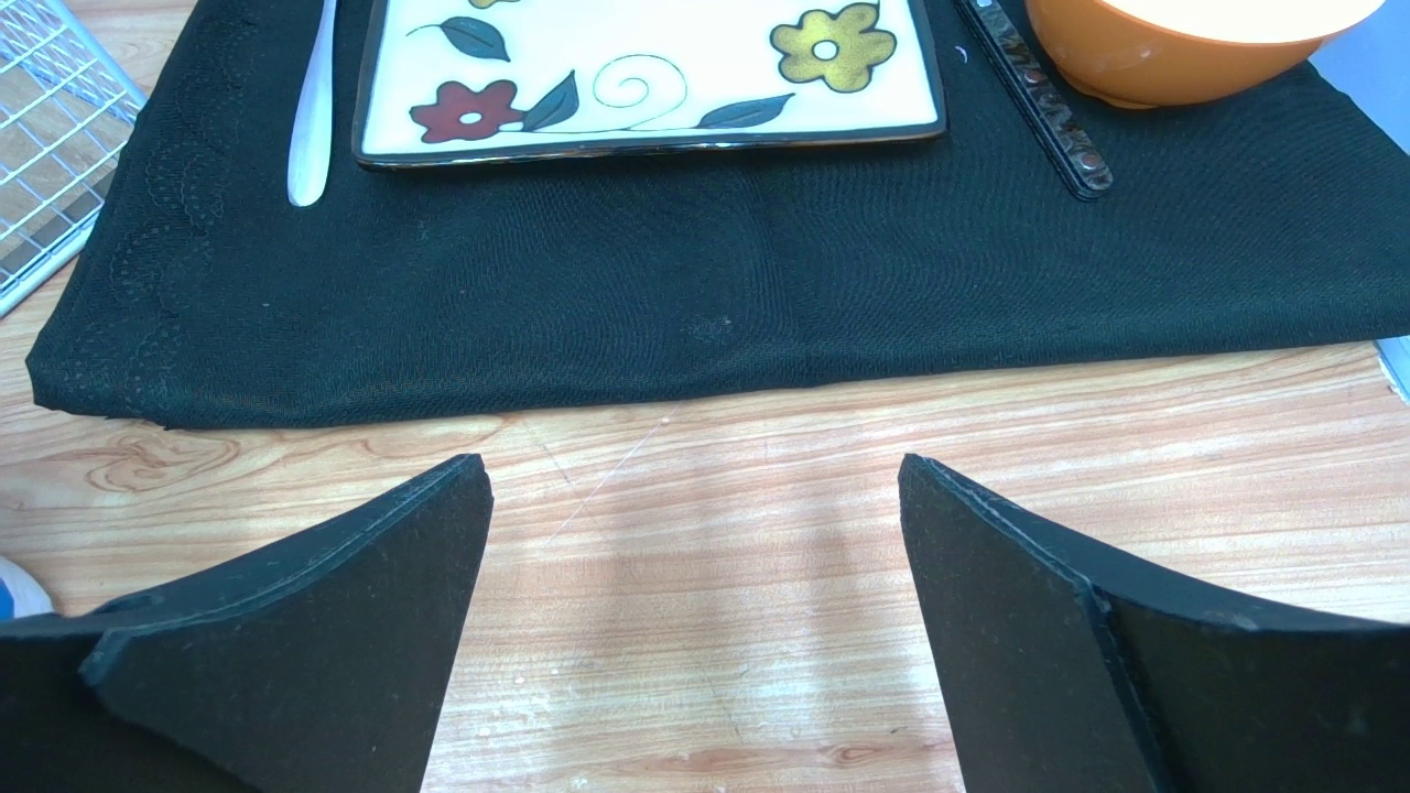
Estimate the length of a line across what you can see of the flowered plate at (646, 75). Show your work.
Physical size ≈ 21.2 cm
Edge pixels: (361, 83), (940, 83)
Apparent size = 940 - 361 = 579 px
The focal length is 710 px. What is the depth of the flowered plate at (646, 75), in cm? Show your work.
Depth = focal length × physical size / apparent size = 710 × 21.2 / 579 = 26.0 cm
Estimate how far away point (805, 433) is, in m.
0.225
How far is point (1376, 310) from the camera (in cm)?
22.6
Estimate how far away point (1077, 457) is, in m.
0.221
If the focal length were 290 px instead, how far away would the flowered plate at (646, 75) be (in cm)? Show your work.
Depth = focal length × physical size / apparent size = 290 × 21.2 / 579 = 10.6 cm
